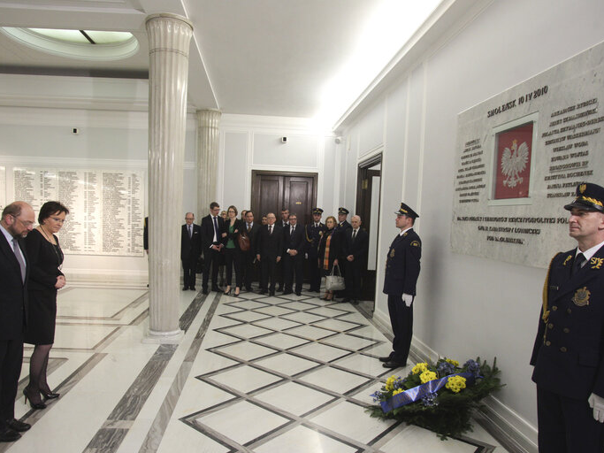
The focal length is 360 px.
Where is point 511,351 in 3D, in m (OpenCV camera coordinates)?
(1.43, 0.86, 2.50)

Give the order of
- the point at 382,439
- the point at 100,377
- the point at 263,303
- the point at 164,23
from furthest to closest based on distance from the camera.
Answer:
1. the point at 263,303
2. the point at 164,23
3. the point at 100,377
4. the point at 382,439

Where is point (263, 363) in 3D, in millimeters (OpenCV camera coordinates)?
(-381, 1347, 3490)

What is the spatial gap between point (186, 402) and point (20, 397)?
1260 millimetres

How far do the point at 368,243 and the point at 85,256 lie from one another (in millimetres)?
5925

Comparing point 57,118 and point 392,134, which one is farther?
point 57,118

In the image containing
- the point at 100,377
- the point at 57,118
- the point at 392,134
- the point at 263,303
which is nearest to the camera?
the point at 100,377

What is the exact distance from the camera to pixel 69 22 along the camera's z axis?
3.91 metres

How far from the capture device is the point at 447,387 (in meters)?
2.57

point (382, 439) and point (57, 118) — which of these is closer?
point (382, 439)

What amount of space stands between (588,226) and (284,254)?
5.34 metres

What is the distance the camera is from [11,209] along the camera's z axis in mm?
2060

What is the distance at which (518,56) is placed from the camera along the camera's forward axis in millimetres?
2570

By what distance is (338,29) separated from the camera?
4179 millimetres

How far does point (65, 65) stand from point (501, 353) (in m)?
7.62

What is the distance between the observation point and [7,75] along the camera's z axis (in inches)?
249

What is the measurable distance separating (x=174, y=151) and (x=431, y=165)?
8.98 feet

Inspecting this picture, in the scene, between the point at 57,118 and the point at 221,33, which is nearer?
the point at 221,33

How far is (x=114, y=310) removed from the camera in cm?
508

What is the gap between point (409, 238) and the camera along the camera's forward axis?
3522 millimetres

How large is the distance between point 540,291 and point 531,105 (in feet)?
3.93

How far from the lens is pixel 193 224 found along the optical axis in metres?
6.80

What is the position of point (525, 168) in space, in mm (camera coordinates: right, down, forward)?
(1477, -384, 2423)
